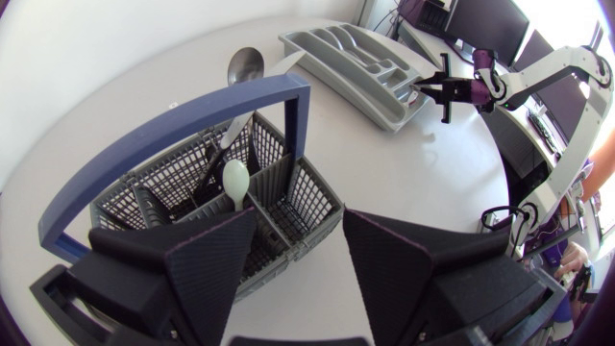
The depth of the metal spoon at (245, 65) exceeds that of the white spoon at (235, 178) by 3 cm.
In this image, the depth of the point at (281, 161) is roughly 21 cm.
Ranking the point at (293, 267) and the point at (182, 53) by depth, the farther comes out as the point at (182, 53).
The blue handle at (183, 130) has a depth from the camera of 9 cm.
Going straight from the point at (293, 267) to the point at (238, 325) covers 11 cm.
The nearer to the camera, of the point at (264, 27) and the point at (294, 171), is the point at (294, 171).
